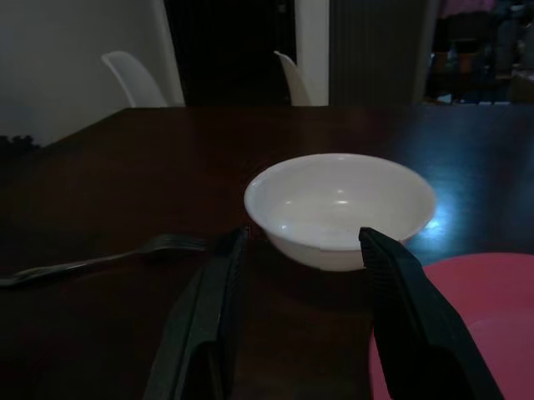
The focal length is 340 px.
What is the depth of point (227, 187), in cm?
38.7
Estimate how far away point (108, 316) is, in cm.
23.2
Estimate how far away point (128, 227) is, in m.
0.330
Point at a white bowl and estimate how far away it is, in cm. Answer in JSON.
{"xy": [312, 202], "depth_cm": 32.2}
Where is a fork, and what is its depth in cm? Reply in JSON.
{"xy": [163, 242], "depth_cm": 29.4}
